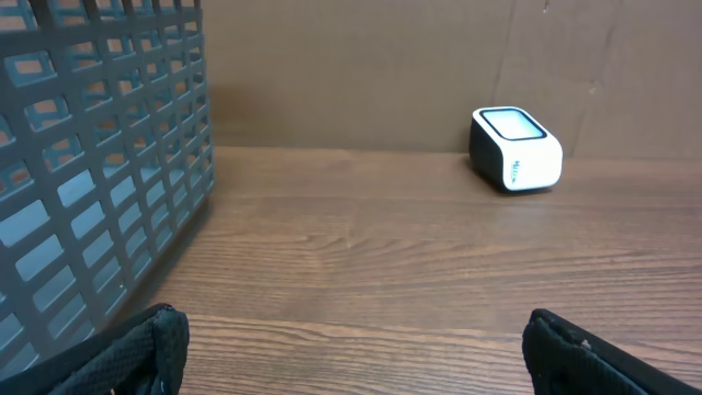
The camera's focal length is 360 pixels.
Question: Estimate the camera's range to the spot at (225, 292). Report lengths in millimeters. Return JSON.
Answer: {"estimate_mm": 329}

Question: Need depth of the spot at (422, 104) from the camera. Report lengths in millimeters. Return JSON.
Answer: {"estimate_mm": 581}

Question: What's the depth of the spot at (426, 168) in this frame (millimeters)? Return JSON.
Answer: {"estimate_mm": 556}

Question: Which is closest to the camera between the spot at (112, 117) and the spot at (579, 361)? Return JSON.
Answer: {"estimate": "spot at (579, 361)"}

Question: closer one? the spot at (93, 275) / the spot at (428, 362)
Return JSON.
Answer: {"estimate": "spot at (93, 275)"}

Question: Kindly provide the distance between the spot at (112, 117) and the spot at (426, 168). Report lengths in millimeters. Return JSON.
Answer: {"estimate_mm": 421}

